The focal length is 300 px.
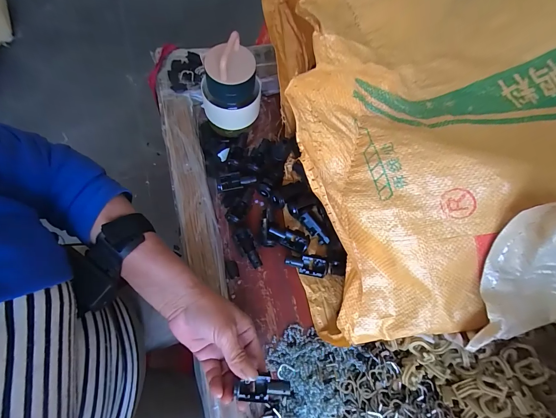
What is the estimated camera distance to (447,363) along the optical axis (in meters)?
0.345

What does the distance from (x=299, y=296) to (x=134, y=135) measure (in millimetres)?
1174

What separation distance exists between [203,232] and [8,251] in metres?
0.196

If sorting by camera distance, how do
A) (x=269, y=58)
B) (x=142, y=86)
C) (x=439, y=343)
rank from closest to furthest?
(x=439, y=343), (x=269, y=58), (x=142, y=86)

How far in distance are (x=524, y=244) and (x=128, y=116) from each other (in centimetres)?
139.3

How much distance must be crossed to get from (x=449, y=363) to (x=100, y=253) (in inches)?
15.64

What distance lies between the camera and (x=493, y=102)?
1.063ft

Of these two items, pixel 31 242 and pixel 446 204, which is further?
pixel 446 204

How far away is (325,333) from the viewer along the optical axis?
36.0cm

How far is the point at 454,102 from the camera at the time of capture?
330 millimetres

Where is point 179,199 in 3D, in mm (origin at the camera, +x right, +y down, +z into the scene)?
(-131, -12, 387)

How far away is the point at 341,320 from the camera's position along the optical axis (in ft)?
1.048

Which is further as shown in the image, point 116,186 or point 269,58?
point 269,58

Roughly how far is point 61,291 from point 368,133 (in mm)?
303

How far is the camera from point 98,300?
27.3 centimetres

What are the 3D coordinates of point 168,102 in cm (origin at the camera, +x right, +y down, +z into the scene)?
(-16.5, -15.9, 43.7)

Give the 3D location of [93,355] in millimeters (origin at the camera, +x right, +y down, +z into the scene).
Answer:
(-189, 149, 294)

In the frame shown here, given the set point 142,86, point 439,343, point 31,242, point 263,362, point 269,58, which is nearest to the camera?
point 31,242

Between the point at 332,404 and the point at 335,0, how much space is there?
397mm

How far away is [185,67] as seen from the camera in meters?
0.450

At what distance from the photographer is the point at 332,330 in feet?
1.188

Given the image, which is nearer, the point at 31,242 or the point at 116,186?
the point at 31,242

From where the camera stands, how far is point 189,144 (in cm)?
40.9
